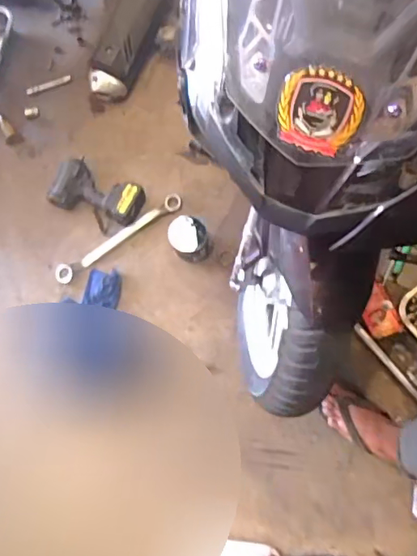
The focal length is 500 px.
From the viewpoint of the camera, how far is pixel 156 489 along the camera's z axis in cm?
130.0

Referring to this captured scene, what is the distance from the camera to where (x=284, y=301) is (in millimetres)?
1020

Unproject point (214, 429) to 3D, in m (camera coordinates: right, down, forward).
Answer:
(0.015, 0.378, 1.309)

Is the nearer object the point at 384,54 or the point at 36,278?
the point at 384,54

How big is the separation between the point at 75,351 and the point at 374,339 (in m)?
0.784

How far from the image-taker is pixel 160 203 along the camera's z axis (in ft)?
4.934

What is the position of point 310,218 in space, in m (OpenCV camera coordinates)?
(0.117, -0.071, 0.575)

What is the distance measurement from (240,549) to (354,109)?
104.8 cm

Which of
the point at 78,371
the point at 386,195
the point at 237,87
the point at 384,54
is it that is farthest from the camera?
the point at 78,371

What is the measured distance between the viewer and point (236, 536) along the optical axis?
1.250m

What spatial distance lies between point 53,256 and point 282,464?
2.735ft

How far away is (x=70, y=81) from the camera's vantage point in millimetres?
1742

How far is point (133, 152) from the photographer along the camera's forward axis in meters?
1.549

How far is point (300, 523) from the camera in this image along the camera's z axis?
4.064ft

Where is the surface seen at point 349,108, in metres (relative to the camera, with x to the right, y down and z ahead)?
(0.123, -0.150, 0.429)

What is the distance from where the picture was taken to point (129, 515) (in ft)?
4.242

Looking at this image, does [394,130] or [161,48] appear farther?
[161,48]

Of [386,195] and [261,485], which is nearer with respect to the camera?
[386,195]

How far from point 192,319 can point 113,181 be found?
0.495 meters

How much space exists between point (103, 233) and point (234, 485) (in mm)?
761

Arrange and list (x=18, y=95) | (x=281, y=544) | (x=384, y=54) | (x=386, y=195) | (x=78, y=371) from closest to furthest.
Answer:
(x=384, y=54) < (x=386, y=195) < (x=281, y=544) < (x=78, y=371) < (x=18, y=95)

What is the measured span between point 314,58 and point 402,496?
114.1 cm

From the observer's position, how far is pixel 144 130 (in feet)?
5.240
